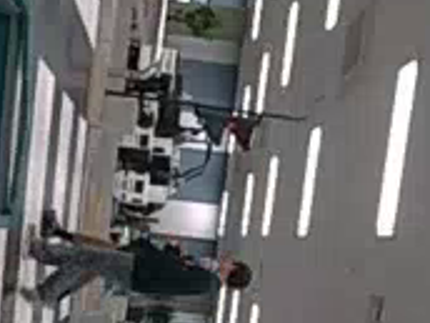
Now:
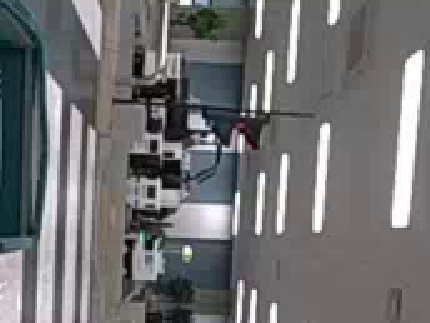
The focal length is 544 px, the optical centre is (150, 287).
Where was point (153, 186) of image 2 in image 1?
[141, 181]
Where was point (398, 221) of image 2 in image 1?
[383, 230]
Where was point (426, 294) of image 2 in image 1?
[406, 303]
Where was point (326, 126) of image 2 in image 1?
[317, 130]
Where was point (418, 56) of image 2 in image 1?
[412, 65]
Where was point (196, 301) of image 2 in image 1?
[178, 299]
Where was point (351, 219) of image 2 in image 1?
[336, 224]
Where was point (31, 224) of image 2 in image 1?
[6, 202]
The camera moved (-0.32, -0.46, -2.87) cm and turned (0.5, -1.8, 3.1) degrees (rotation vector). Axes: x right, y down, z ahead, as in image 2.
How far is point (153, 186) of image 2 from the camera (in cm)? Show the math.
Same point in image 1: (141, 181)
Lens distortion: small
With the camera's turn undone = (141, 181) rotated by (-0.5, 1.8, -3.1) degrees = (153, 186)
Parallax in x = 153 - 153 = 0 px, too small to triangulate
Depth ≈ 933.3 cm
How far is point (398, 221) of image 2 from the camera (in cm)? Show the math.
Same point in image 1: (383, 230)
Lens distortion: small
With the camera's turn undone = (383, 230) rotated by (-0.5, 1.8, -3.1) degrees = (400, 221)
Parallax in x = 400 - 398 = 2 px, too small to triangulate
Depth ≈ 407.3 cm
